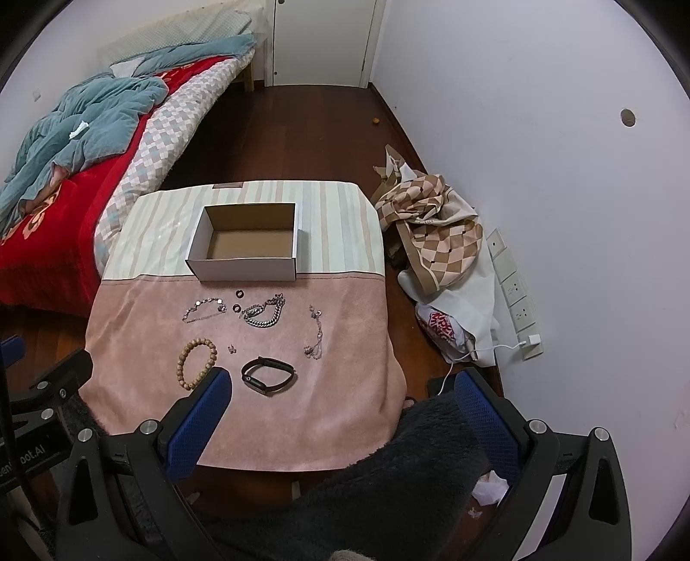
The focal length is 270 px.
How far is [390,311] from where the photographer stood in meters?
0.938

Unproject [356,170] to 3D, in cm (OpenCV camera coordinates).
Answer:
(6.6, -63.4, 127.5)

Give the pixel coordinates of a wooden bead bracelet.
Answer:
[196,357]

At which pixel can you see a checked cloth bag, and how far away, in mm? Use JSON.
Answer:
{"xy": [440, 233], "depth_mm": 848}

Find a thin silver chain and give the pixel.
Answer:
[205,309]

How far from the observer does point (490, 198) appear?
0.788 metres

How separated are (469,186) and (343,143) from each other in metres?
0.832

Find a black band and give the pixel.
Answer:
[268, 376]

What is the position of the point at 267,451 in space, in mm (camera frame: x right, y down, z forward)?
(-107, 223, 318)

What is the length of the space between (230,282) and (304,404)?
9.31 inches

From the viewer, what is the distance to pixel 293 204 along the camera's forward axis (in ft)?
1.440

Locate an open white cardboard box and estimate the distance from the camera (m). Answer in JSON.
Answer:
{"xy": [244, 270], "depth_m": 0.402}

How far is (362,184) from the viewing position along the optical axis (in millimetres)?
1229

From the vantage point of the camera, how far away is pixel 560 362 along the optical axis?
0.523m

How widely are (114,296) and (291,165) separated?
109.5 cm

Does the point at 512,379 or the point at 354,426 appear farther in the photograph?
the point at 512,379

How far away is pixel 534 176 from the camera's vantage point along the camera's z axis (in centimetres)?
56.5

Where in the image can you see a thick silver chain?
(264, 316)

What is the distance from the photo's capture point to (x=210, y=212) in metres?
0.428

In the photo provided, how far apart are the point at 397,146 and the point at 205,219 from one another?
1416 millimetres

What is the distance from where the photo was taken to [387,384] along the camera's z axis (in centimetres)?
40.5

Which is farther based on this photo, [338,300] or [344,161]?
[344,161]

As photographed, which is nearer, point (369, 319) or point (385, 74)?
point (369, 319)
